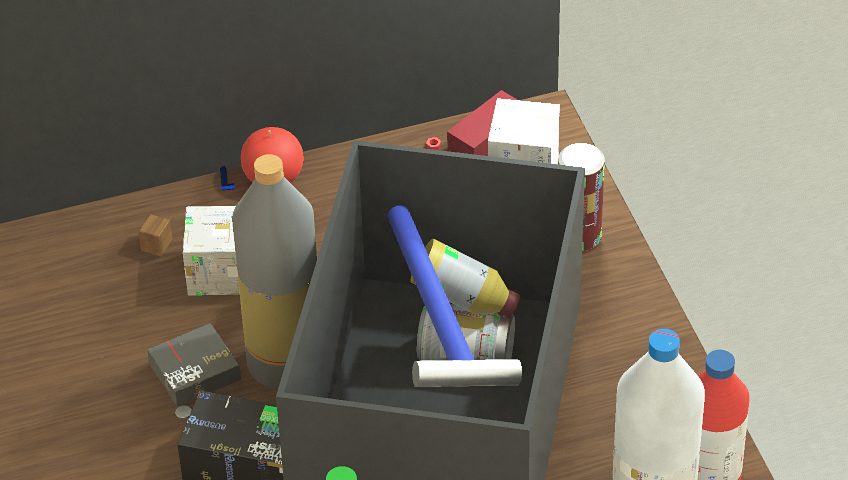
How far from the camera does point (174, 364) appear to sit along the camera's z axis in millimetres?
2927

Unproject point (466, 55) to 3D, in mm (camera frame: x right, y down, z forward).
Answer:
(53, -230, 3248)

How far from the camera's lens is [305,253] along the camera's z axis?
110.17 inches

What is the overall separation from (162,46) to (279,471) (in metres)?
0.582

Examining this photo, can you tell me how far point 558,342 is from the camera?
9.178ft

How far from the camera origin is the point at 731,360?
8.864ft

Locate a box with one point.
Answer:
(194, 364)

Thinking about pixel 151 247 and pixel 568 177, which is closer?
pixel 568 177

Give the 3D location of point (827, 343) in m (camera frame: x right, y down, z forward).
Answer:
(0.618, 0.159, 3.993)

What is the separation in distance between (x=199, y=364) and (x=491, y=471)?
1.410 feet

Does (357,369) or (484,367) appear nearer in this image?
(484,367)

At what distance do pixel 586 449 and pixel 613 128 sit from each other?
153.3 centimetres

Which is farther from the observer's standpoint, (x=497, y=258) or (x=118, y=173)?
(x=118, y=173)

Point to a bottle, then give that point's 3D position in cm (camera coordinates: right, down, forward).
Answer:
[272, 266], at (-16.2, 2.8, 278.9)

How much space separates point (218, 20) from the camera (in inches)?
121.29

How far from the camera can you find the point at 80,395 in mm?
2933

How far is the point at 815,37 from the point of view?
448.1 cm

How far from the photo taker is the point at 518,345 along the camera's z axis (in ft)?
9.738

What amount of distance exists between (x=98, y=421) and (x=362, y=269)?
1.166ft
